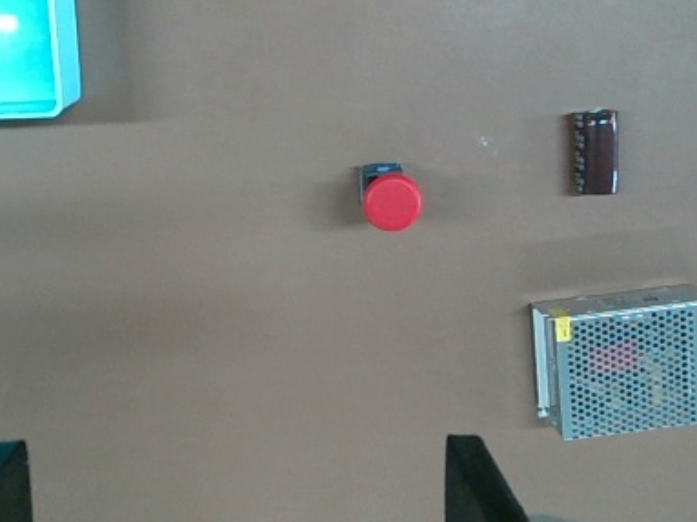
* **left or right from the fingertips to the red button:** right
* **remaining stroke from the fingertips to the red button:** 12.0 inches
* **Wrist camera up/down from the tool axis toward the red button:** up
